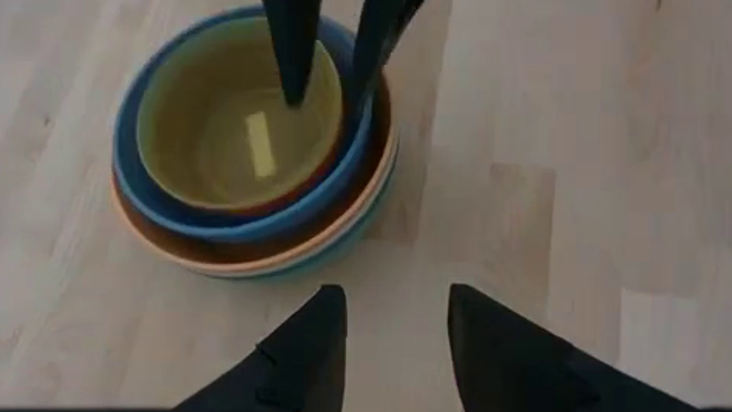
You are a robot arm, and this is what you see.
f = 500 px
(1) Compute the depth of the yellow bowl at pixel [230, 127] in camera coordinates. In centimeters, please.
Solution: The depth is 32.6 centimeters.
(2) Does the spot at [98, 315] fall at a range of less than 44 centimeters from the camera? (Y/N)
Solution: Y
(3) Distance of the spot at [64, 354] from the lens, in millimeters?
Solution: It's 330 millimeters away.
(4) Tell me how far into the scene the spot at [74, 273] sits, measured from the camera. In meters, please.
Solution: Maybe 0.351 meters.
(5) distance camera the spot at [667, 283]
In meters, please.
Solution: It's 0.303 meters away.
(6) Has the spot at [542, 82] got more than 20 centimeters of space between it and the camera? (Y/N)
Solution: Y
